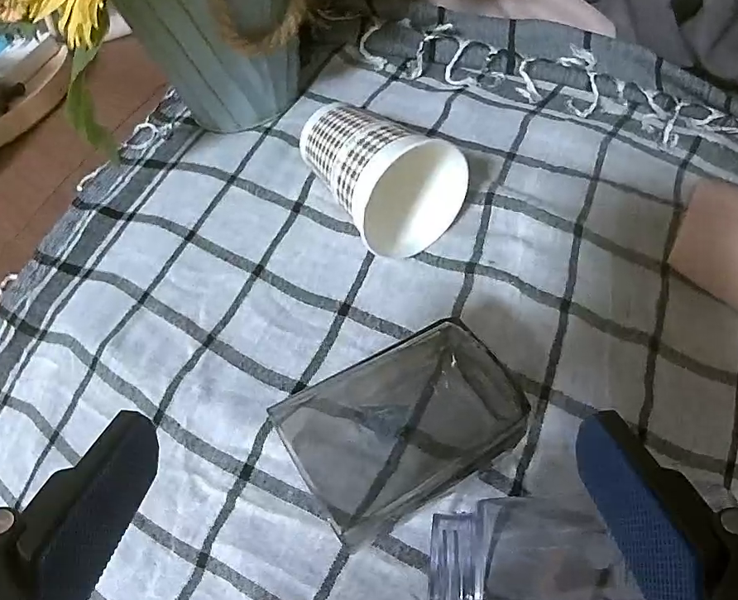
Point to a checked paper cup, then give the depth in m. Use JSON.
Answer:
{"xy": [384, 182], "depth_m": 0.251}

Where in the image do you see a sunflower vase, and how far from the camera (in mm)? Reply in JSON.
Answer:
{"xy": [217, 40], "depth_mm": 289}

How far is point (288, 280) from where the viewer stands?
295mm

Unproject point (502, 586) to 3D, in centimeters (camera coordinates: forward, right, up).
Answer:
(14.6, 4.4, -9.6)

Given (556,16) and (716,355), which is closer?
(716,355)

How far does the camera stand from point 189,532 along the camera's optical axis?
22.2 centimetres

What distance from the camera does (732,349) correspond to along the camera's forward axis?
0.783 feet

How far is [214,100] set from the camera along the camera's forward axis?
343 mm

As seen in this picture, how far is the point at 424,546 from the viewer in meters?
0.212

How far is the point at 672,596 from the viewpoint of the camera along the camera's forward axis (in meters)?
0.062

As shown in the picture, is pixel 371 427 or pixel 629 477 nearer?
pixel 629 477

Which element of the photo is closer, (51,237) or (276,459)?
(276,459)

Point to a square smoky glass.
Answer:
(404, 444)

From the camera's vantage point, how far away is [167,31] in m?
0.276

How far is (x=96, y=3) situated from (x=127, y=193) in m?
0.183

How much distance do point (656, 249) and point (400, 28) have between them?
0.265 meters

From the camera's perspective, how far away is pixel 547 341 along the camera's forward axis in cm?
25.8

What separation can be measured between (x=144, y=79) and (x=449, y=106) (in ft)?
1.041

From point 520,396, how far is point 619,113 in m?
0.260

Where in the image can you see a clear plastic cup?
(539, 588)

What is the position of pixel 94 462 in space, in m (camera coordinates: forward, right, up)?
(0.082, -0.051, -0.031)
